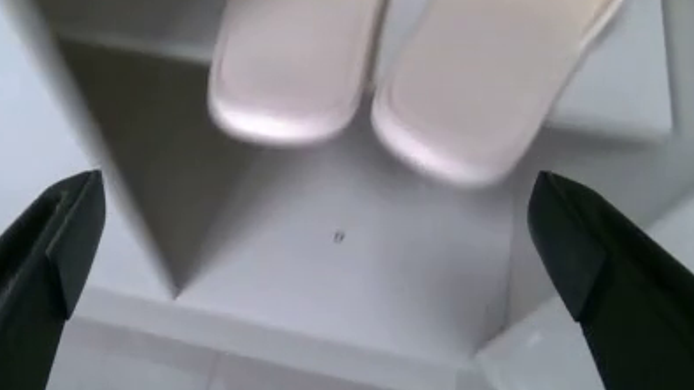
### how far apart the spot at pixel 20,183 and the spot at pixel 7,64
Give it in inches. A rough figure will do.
5 in

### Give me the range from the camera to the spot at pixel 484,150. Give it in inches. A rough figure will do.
10 in

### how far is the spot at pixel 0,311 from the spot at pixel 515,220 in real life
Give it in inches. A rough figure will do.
18 in

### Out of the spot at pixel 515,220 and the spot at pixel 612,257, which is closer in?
the spot at pixel 612,257

